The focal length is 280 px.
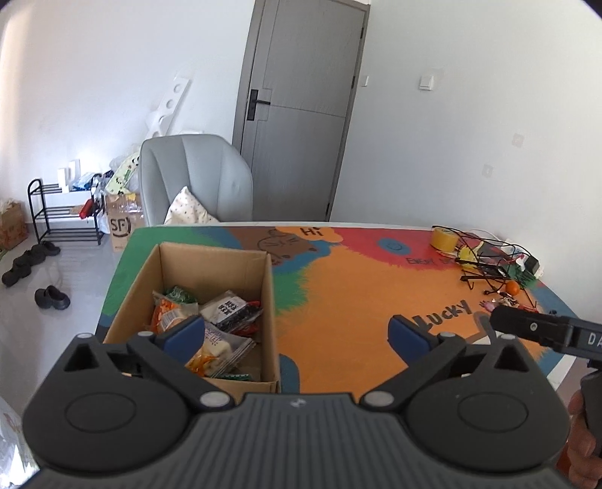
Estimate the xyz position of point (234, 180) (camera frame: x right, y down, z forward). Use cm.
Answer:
(-24.0, -27.3, 104.5)

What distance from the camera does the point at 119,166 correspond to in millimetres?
1405

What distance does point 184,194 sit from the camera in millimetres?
894

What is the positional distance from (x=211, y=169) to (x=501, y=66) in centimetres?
129.6

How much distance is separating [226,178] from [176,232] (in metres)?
0.509

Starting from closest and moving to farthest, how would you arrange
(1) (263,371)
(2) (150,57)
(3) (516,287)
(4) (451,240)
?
(1) (263,371), (3) (516,287), (4) (451,240), (2) (150,57)

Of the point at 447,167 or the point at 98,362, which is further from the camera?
the point at 447,167

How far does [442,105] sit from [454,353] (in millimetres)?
1452

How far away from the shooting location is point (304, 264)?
0.558m

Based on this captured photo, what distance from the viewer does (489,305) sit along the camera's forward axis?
51.9cm

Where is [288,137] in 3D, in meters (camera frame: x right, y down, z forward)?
(-0.064, -0.847, 1.975)

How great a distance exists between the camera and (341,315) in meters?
0.438

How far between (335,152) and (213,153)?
137.1cm

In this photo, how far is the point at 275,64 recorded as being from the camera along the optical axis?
1.658 metres

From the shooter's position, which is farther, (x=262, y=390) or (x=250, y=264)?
(x=250, y=264)

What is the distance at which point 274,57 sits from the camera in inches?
64.06

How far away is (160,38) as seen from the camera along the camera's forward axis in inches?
51.58
